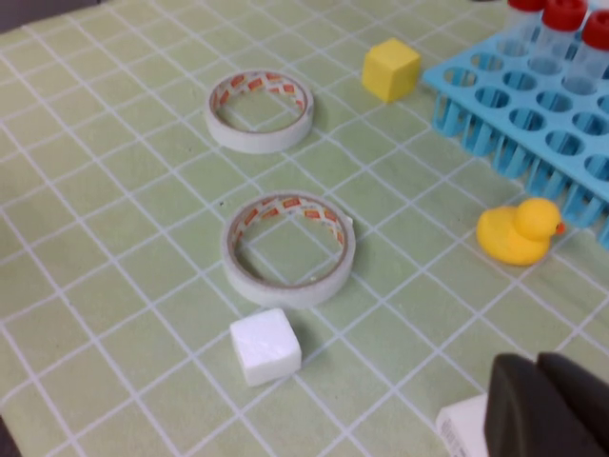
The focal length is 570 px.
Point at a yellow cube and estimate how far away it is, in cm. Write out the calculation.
Position in the image: (390, 67)
Edges: (374, 94), (408, 44)
Apparent size = √((408 - 374)² + (94 - 44)²) = 60 px
Actual size ≈ 5.4 cm
Depth = focal length · actual size / apparent size = 570 · 5.4 / 60 = 51.3 cm
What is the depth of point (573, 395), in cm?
9.4
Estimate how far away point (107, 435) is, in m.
0.34
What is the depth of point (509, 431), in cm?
9.8
